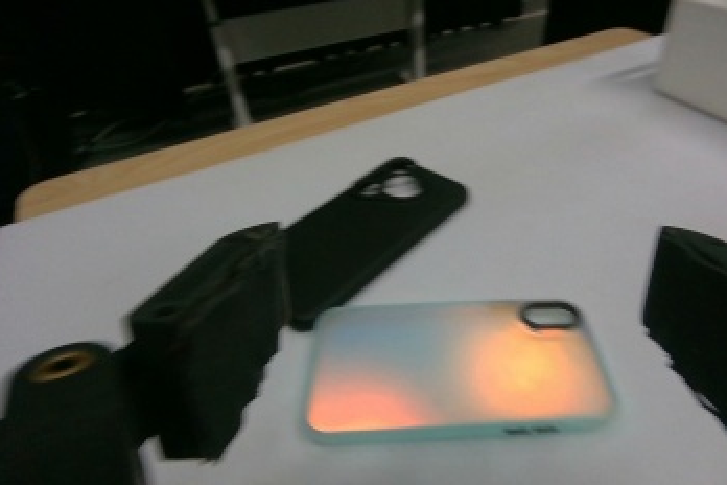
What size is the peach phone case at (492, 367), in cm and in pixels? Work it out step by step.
Real span ≈ 14.9 cm
Edges: (308, 376), (600, 363)
Span in the image = √((600 - 308)² + (376 - 363)²) = 292 px
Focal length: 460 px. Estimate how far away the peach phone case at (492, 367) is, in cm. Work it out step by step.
Depth = focal length · real span / span in the image = 460 · 14.9 / 292 = 23.5 cm
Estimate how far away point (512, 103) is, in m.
0.467
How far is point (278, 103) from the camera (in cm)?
187.6
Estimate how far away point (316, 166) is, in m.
0.383
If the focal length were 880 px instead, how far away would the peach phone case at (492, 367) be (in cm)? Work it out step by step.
Depth = focal length · real span / span in the image = 880 · 14.9 / 292 = 44.9 cm
